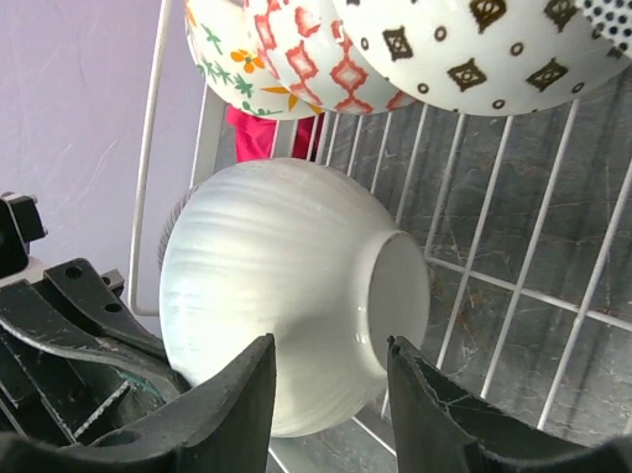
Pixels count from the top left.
so is the white bowl at (489, 57) left of the tool tip or what
(yes/no)
=> No.
Is the pointing axis of your fingers within 3 centimeters of the patterned bowl at (233, 69)? (yes/no)
=> No.
How far ahead, along the approach direction, is the patterned bowl at (233, 69) from the gripper fingers in cm? Leave out the unit.
=> 17.1
